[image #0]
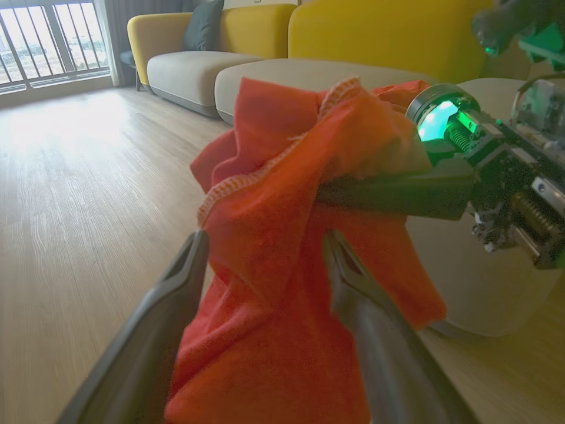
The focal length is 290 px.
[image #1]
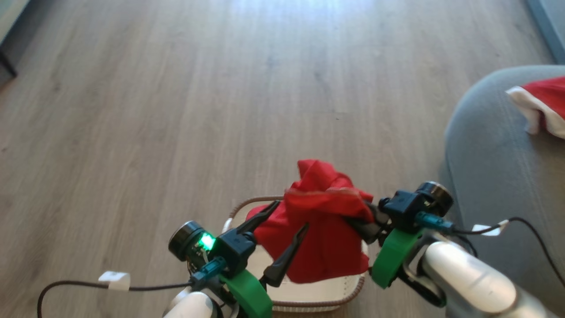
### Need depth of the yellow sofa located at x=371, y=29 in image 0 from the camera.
1.45 m

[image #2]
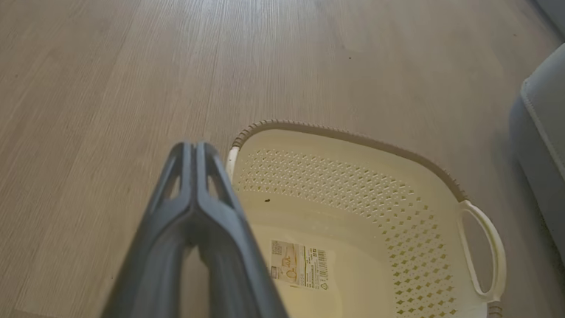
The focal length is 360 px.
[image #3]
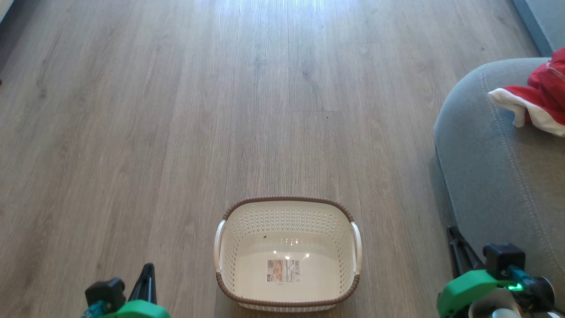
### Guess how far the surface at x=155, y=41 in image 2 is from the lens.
0.68 m

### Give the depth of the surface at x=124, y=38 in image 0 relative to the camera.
3.05 m

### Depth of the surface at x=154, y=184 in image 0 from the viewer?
1.24 m

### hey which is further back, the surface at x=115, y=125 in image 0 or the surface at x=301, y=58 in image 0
the surface at x=115, y=125 in image 0

